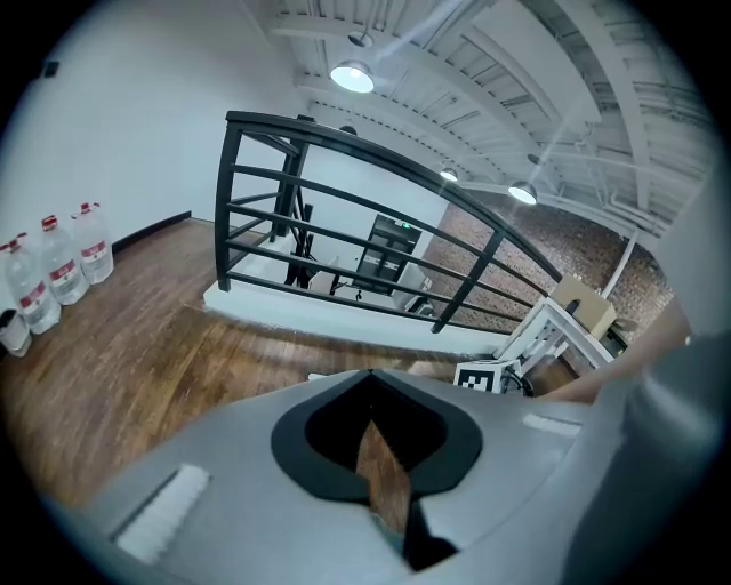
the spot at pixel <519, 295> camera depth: 2948 millimetres
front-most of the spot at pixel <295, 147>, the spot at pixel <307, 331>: The spot at pixel <307, 331>
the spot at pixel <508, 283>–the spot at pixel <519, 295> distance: 359 millimetres
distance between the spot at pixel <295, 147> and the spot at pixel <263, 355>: 1582 millimetres
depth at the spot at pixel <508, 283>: 3201 millimetres
